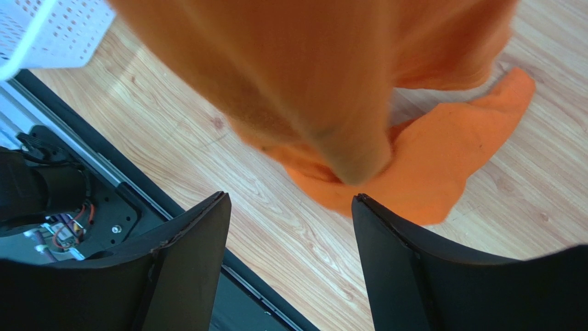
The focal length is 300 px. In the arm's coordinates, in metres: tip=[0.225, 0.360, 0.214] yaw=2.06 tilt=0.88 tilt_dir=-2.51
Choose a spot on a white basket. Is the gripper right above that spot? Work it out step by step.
White basket: pixel (52, 29)
Going straight down, the gripper lands at: (318, 178)
Error right in the picture ≈ -0.260 m
Error up in the picture ≈ 0.153 m
Picture right, in the arm's axes = (cos(yaw), sin(yaw)) = (cos(2.06), sin(2.06)) = (-0.470, 0.883)
Picture up, in the arm's axes = (-sin(yaw), cos(yaw)) = (-0.883, -0.470)
Move = error right × picture right + error up × picture up = -0.260 × (-0.470, 0.883) + 0.153 × (-0.883, -0.470) = (-0.013, -0.301) m
Goal = tip + move = (0.225, 0.360) + (-0.013, -0.301) = (0.212, 0.059) m
Length of the move = √((-0.013)² + (-0.301)²) = 0.301 m
Lined up (within 0.02 m)? 0.301 ≥ 0.02, so no
